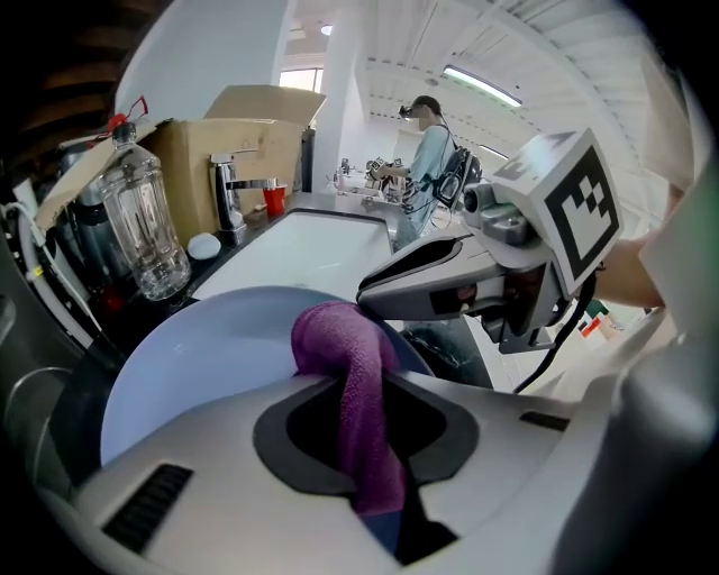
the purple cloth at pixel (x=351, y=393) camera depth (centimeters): 7.6
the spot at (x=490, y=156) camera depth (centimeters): 338.6
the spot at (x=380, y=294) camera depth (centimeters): 12.0
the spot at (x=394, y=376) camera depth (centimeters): 8.8
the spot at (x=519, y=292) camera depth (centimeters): 8.7
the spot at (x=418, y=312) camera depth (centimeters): 11.2
